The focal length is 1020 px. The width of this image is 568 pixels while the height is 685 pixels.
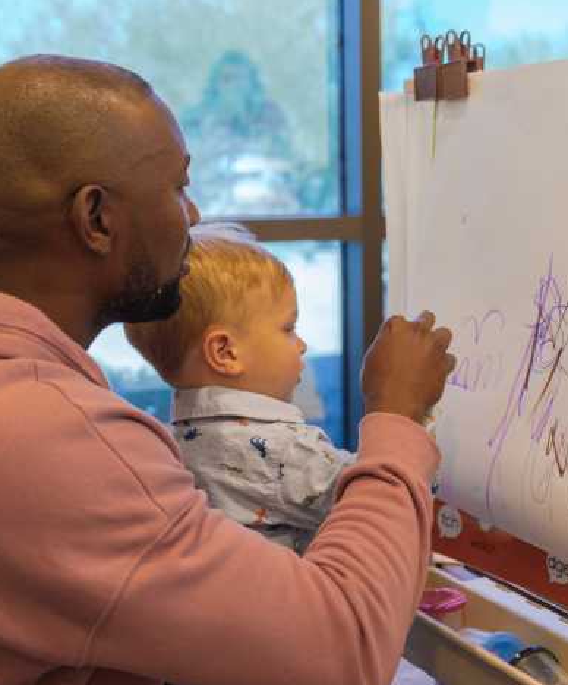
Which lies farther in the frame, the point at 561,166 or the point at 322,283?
the point at 322,283

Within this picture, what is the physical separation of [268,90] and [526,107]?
1787 mm

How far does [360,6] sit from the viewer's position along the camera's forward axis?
2.59 metres

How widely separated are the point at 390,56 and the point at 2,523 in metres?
2.34

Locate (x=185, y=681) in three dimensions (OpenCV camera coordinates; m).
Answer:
(-0.07, 0.25, 0.76)

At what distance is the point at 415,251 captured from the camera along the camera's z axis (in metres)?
1.31

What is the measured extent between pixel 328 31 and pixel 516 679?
2.15 m

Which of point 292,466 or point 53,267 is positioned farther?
point 292,466

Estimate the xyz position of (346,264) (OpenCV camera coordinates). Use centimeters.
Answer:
(17, -22, 285)

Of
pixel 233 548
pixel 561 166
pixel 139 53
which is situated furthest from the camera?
pixel 139 53

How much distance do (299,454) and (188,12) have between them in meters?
1.86

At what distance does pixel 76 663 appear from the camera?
0.75m

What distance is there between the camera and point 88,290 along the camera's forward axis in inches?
34.2

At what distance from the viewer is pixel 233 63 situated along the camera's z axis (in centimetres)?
275

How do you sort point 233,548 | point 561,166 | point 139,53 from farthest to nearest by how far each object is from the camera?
point 139,53
point 561,166
point 233,548

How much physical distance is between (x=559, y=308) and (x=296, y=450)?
316mm

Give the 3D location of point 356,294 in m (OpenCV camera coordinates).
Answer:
(0.20, -0.13, 2.81)

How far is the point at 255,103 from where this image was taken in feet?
9.17

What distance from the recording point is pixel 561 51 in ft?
9.82

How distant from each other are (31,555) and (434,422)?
67 centimetres

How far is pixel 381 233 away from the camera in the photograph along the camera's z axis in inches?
108

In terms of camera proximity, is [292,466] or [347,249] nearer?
[292,466]

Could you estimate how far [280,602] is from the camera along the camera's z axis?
2.49 ft
